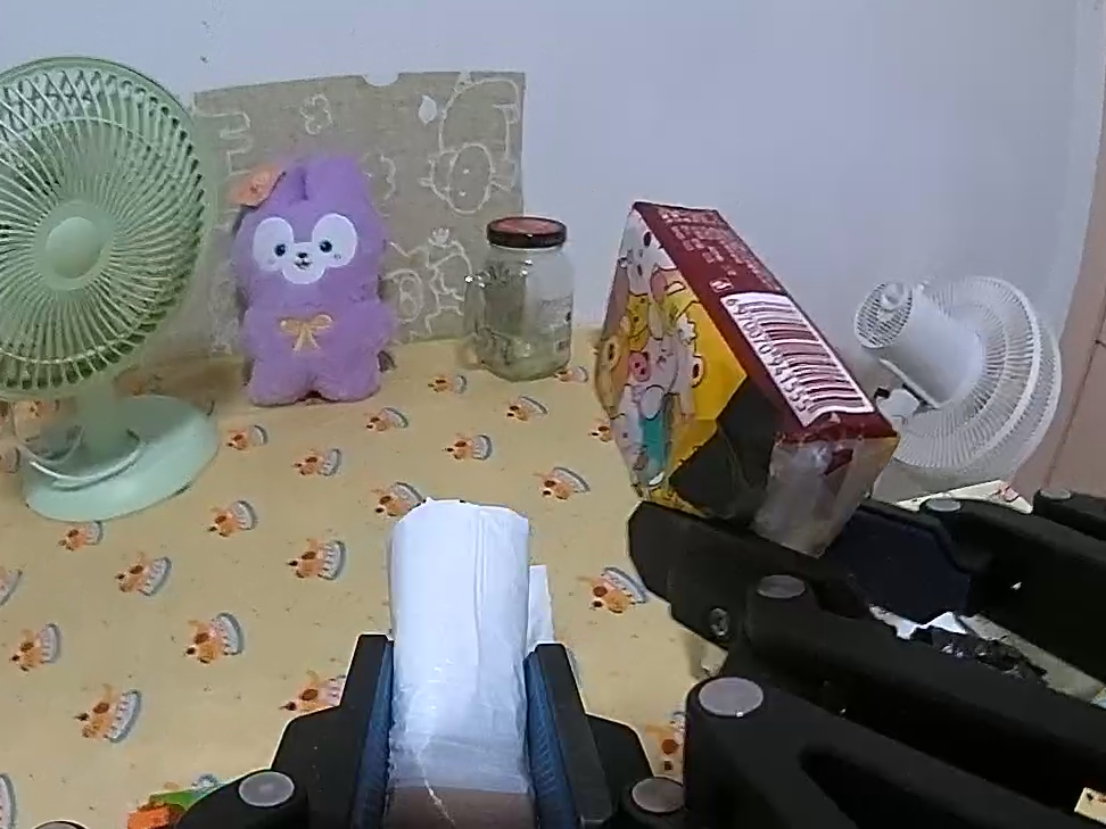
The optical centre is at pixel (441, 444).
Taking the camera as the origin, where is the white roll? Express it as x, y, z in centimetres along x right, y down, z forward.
(0.1, 2.5, 11.3)

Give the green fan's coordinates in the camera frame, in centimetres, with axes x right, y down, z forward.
(-23.0, -11.6, 34.4)

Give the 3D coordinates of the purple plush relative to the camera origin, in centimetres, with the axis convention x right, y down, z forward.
(-12.2, -16.3, 57.4)

